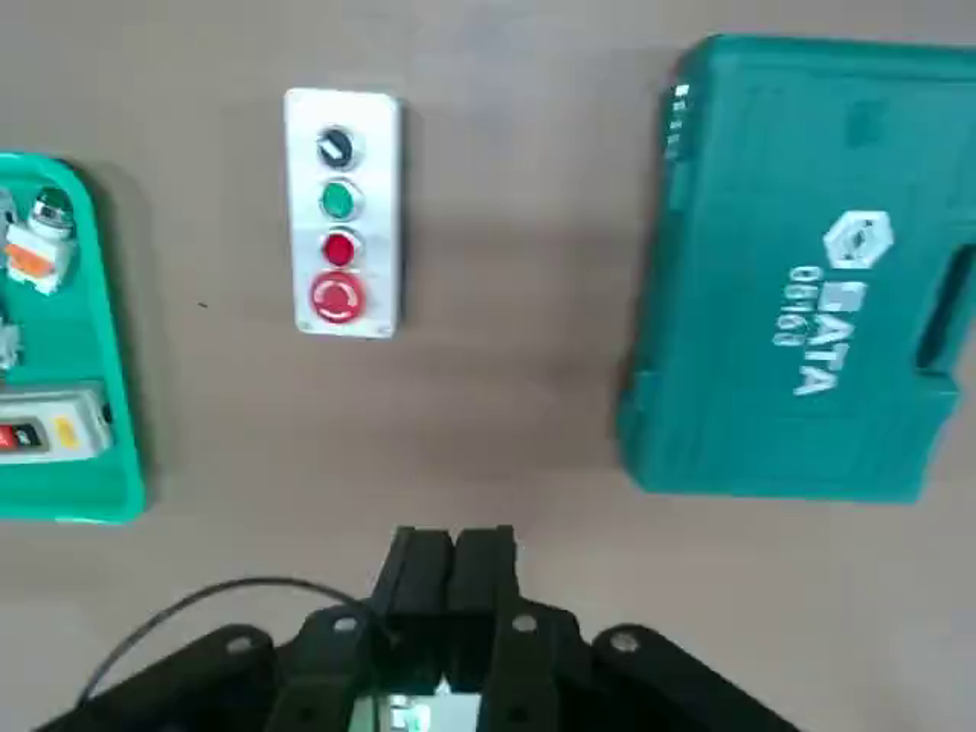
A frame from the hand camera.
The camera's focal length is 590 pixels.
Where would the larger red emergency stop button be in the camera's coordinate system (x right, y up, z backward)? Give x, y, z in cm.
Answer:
-11.0, 5.8, -41.8
